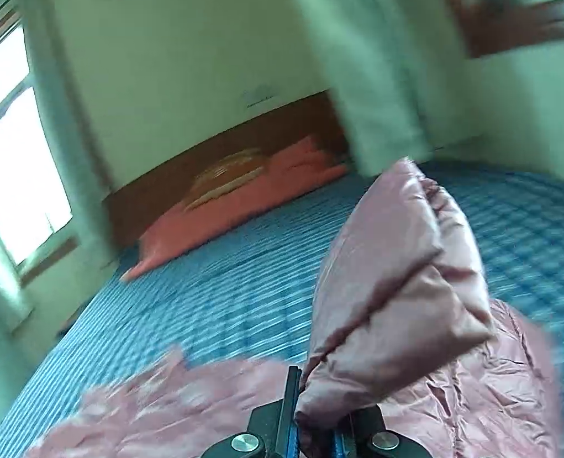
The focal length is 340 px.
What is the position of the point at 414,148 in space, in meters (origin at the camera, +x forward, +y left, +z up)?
(0.672, -0.275, 0.179)

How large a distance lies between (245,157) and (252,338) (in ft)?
3.482

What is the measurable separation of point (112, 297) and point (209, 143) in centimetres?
90.0

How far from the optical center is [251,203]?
1302mm

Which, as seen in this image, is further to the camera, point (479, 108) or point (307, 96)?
point (307, 96)

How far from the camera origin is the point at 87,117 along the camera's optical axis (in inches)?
67.02

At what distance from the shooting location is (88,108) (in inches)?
66.53

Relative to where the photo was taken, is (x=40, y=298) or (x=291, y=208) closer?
(x=291, y=208)

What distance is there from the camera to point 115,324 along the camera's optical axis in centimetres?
86.5

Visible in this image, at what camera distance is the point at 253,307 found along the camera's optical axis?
0.557 meters

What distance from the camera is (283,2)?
1.585 metres

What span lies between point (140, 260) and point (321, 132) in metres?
1.067

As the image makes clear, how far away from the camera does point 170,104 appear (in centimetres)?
171.2

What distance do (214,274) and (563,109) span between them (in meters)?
0.848

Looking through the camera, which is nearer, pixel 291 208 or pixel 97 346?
pixel 97 346

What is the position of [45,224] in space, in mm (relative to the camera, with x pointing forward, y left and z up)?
(1946, 1645, 114)

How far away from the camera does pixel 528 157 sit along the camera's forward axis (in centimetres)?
57.1

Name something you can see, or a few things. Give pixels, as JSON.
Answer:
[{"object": "jacket", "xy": [400, 297]}]
